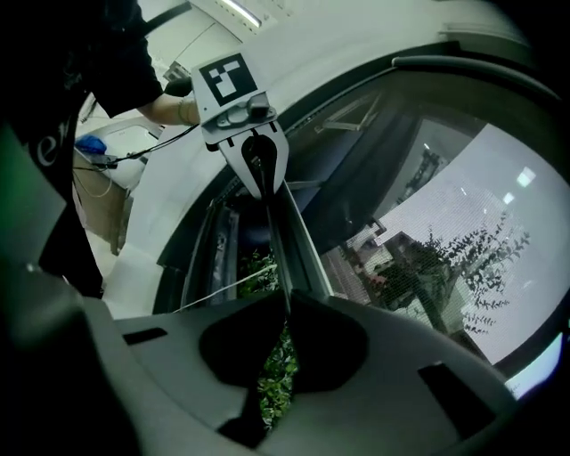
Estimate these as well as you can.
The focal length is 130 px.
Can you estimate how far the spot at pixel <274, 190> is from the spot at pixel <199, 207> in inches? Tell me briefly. ~16.6 in
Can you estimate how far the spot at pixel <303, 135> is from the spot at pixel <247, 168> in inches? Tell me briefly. ~10.0 in
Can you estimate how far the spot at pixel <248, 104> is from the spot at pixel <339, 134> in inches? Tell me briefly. ~13.6 in
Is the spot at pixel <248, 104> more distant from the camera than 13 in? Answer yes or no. no
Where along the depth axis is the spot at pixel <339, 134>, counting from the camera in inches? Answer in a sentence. It's about 14.3 in away.
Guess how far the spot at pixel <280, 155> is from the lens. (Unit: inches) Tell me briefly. Roughly 7.2 in from the viewpoint.
